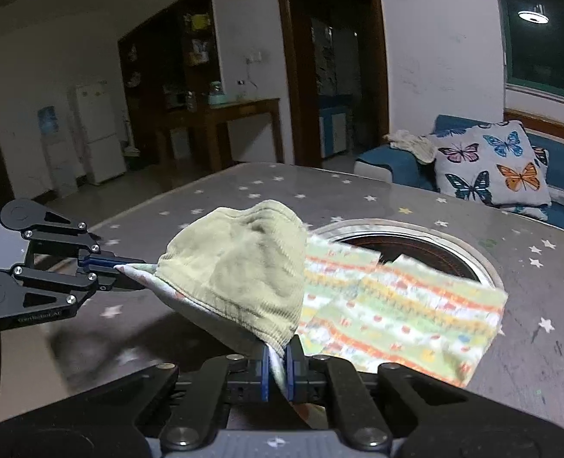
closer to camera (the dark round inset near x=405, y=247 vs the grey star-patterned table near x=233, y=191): the dark round inset
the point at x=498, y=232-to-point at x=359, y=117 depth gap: 3.3 m
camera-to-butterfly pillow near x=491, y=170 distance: 1.3 m
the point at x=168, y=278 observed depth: 0.2 m
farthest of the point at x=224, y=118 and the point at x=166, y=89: the point at x=166, y=89
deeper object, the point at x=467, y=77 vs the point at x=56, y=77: the point at x=56, y=77
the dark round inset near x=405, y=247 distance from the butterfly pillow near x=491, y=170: 1.2 m
